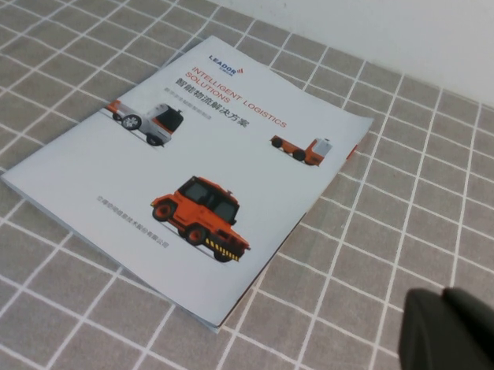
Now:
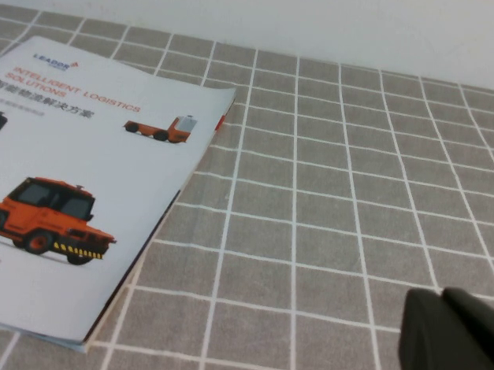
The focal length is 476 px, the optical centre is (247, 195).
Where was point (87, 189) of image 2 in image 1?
[235, 195]
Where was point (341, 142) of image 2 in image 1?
[460, 192]
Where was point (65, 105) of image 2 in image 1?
[228, 112]
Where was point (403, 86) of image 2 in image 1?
out of view
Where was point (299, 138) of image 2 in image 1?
[420, 179]
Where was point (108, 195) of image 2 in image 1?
[250, 203]
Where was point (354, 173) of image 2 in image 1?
[463, 227]
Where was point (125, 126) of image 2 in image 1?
[272, 140]
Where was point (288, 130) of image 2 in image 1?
[412, 169]
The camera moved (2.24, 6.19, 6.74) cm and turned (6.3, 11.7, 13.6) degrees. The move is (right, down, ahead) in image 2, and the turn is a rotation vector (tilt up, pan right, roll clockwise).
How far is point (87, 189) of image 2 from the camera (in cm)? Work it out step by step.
In image 1: (235, 195)
Lens distortion: small
With the camera's turn undone = (235, 195) rotated by (-6.3, -11.7, -13.6) degrees = (143, 263)
Parallax in y = 263 - 189 = 74 px
Pixels from centre = 263 - 195 = 68 px
Depth = (focal length · move down - pixels from centre · move ahead) / parallax = (476 · 6.19 - 68 · 6.74) / 74 = (2946.44 - 458.32) / 74 = 2488.12 / 74 = 33.6 cm
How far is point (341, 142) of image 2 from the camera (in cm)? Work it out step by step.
In image 1: (460, 192)
Lens distortion: small
With the camera's turn undone = (460, 192) rotated by (-6.3, -11.7, -13.6) degrees = (352, 207)
Parallax in y = 207 - 142 = 65 px
Pixels from centre = 207 - 195 = 12 px
Depth = (focal length · move down - pixels from centre · move ahead) / parallax = (476 · 6.19 - 12 · 6.74) / 65 = (2946.44 - 80.88) / 65 = 2865.56 / 65 = 44.1 cm
